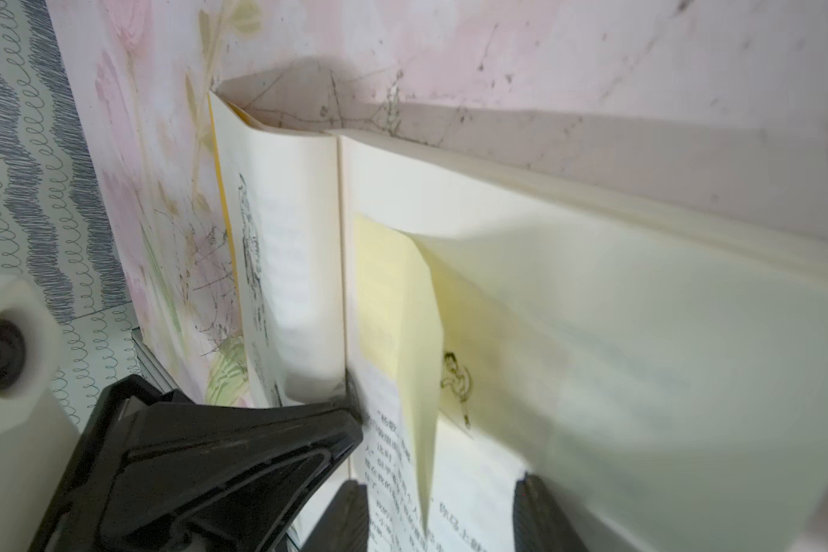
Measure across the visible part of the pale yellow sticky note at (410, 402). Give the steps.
True size ≈ 9.4 cm
Endpoints: (385, 226), (426, 514)
Size in pixels = sqrt((426 - 385)^2 + (514 - 226)^2) = 291 px
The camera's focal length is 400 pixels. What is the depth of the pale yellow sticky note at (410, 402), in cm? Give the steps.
Depth = focal length * true size / size in pixels = 400 * 9.4 / 291 = 12.9 cm
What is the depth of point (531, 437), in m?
0.10
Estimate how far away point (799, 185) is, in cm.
7.1
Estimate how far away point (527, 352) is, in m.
0.10
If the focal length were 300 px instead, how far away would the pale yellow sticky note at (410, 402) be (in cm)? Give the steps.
Depth = focal length * true size / size in pixels = 300 * 9.4 / 291 = 9.7 cm
